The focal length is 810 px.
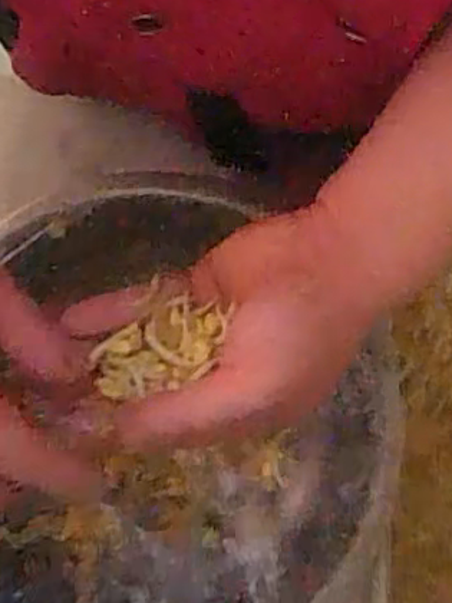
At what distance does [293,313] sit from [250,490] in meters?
0.177

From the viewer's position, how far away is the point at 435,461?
52.2 centimetres

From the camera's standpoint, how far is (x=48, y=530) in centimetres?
49.6

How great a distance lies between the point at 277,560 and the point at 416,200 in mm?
226

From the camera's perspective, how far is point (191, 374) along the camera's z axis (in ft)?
1.209

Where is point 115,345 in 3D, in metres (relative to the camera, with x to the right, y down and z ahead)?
(-0.049, 0.018, 0.384)

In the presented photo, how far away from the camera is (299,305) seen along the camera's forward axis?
372mm

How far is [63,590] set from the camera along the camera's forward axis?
0.481 meters

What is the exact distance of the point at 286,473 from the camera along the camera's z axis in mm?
506

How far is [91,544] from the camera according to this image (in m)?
0.498

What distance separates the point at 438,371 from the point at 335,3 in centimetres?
26.5

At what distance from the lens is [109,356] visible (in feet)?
1.254

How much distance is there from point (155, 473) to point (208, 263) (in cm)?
19.1

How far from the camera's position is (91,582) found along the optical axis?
1.595 ft

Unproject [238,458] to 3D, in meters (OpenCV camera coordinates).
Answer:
(0.010, 0.095, 0.526)

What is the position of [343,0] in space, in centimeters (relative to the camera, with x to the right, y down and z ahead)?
(5.3, -13.7, 35.2)
